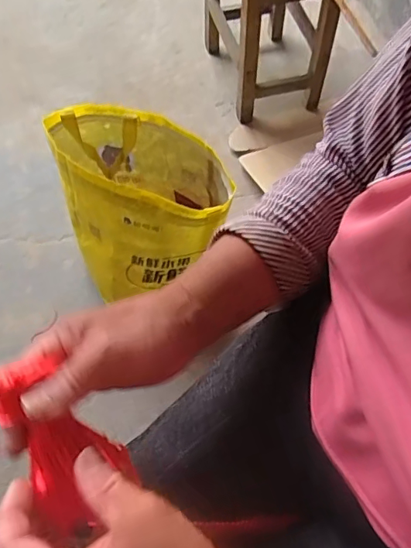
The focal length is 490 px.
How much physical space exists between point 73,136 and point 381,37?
30.54 inches

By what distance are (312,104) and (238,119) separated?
0.162m

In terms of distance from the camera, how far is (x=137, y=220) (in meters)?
0.715

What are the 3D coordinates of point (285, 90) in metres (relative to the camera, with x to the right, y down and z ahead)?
(0.166, -0.372, 1.055)

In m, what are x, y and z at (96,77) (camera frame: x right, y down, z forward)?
(-0.248, -0.441, 1.175)

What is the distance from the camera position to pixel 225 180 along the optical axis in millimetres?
730

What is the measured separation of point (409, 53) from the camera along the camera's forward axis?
31.4cm

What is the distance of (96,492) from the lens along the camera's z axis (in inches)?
10.30

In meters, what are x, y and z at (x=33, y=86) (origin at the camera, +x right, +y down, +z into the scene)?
(-0.379, -0.408, 1.137)

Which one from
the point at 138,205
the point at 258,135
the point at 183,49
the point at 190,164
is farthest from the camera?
the point at 183,49

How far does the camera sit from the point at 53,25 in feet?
4.079

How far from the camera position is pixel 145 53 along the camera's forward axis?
1215 mm

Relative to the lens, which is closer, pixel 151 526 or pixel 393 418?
pixel 151 526

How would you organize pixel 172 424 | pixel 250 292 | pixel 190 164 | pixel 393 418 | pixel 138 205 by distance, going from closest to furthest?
pixel 393 418 < pixel 250 292 < pixel 172 424 < pixel 138 205 < pixel 190 164

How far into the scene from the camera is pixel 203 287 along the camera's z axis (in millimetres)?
351

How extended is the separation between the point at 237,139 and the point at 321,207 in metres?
0.723

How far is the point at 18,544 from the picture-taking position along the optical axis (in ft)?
0.788

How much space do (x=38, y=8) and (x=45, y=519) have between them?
1289 mm

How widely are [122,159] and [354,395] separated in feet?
2.115

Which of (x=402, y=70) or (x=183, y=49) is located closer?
(x=402, y=70)

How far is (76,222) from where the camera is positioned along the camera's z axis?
805 millimetres

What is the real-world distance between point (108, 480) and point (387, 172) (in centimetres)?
26.9

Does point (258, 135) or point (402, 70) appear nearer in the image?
point (402, 70)
